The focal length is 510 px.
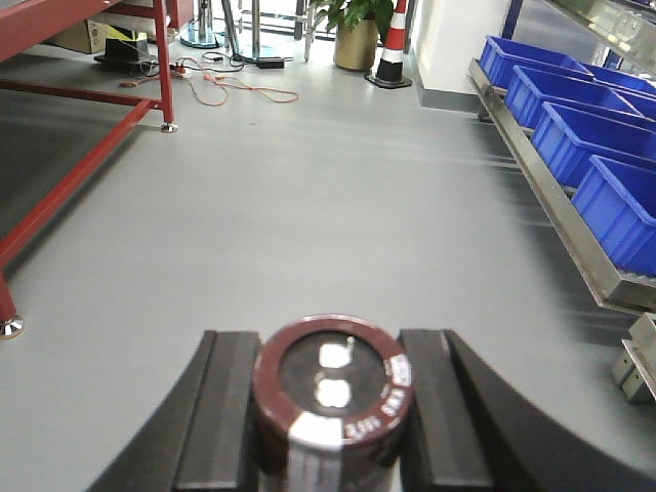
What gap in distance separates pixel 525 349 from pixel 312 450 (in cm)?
161.4

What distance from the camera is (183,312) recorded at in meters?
1.54

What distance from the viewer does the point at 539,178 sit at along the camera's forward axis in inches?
69.88

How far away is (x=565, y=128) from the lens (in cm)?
170.5

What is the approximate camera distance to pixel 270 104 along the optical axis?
2.89 metres

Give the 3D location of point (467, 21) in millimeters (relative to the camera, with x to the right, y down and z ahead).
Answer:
(769, -1147, 2800)

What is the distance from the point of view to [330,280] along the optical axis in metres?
1.71

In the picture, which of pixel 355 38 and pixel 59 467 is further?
pixel 355 38

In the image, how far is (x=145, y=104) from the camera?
242.9 centimetres

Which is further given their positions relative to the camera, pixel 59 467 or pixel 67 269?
pixel 67 269

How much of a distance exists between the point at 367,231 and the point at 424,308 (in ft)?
1.42

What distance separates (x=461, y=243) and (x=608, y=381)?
0.68 m

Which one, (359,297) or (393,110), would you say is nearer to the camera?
(359,297)

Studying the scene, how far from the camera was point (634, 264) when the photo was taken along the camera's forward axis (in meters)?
1.33

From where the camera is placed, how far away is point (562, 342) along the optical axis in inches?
62.59

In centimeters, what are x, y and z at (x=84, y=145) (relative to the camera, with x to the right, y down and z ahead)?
(-109.5, -38.4, 230.4)

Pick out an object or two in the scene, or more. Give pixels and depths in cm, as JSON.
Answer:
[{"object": "cylindrical capacitor", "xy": [334, 395], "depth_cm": 9.8}, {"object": "shelf", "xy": [542, 195], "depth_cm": 172.5}]

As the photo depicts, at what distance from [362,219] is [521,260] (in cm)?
61.8
